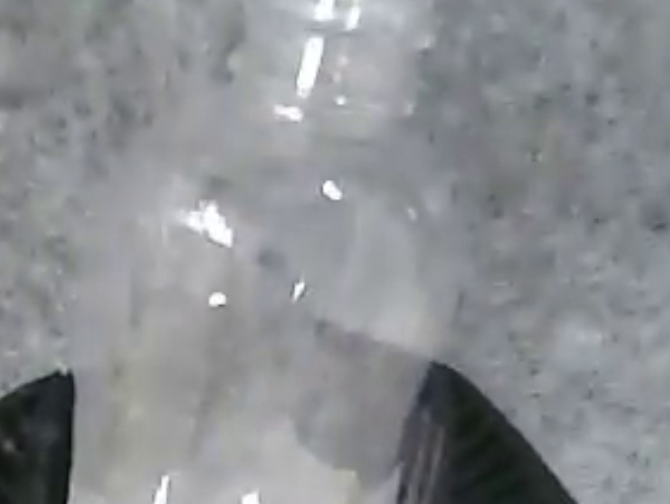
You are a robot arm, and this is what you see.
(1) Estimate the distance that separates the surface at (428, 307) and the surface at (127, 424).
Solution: 1.7in.
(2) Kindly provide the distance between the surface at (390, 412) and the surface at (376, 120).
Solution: 1.6in.
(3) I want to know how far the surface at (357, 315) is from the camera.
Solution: 5.6in.
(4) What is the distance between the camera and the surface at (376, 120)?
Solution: 5.2in.
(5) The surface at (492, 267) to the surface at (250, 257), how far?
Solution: 1.3in.
